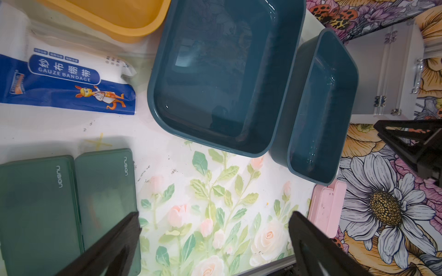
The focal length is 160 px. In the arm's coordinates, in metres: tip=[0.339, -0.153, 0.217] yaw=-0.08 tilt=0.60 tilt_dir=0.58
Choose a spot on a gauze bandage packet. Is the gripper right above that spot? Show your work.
Gauze bandage packet: pixel (60, 78)
Where the gripper would land: (161, 151)
Gap right in the image: about -0.114 m
Gap up in the image: about 0.101 m
Image right, in the arm's axes = (cos(yaw), sin(yaw)) = (cos(-0.08), sin(-0.08)) = (0.997, -0.080)
Image up, in the arm's axes = (-sin(yaw), cos(yaw)) = (0.080, 0.997)
Move = gap right * image right + gap up * image up = -0.114 * (0.997, -0.080) + 0.101 * (0.080, 0.997) = (-0.106, 0.110) m
Target = tip + move = (0.339, -0.153) + (-0.106, 0.110) = (0.233, -0.043) m
Length of the move = sqrt((-0.106)^2 + 0.110^2) = 0.153 m
Lined up (within 0.02 m)? 0.153 >= 0.02, so no
